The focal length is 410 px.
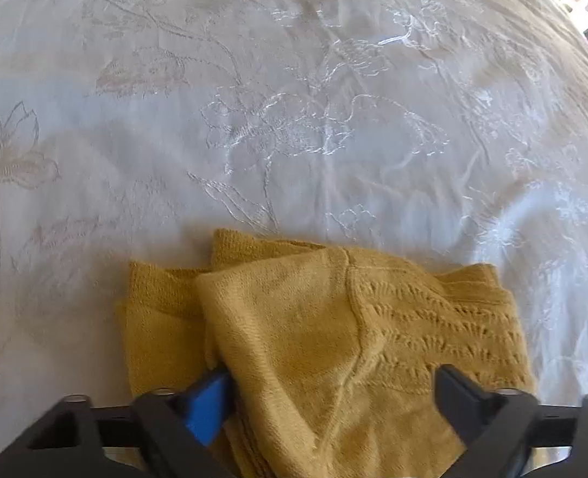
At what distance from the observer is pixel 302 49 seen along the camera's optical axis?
0.911 ft

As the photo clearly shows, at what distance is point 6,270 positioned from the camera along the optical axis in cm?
13.4

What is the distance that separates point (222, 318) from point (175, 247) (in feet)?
0.16

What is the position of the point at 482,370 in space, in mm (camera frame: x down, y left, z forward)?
(66, -95, 181)

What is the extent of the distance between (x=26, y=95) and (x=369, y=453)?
0.803 feet

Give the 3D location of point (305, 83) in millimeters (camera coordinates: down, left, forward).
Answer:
(-105, -6, 257)

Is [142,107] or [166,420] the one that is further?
[142,107]

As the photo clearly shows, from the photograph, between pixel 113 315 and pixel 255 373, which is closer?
pixel 255 373

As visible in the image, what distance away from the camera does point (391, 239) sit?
22.7 cm

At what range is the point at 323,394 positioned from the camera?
5.93 inches

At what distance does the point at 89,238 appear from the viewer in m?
0.16

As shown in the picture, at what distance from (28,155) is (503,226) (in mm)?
310

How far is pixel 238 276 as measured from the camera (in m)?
0.16

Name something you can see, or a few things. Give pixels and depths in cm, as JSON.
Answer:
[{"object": "white embroidered bedspread", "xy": [287, 105], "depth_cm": 24.0}, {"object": "mustard-yellow knit garment", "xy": [396, 327], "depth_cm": 18.0}]

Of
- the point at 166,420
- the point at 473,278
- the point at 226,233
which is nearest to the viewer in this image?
the point at 166,420

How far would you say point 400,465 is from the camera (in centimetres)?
15.7

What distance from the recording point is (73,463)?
62mm

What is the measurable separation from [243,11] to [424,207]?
203mm
